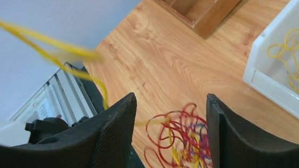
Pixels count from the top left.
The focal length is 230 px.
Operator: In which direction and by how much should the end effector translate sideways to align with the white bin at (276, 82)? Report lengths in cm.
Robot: Just about 13.3 centimeters right.
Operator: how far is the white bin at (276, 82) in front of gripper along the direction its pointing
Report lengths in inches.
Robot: 4.0 inches or so.
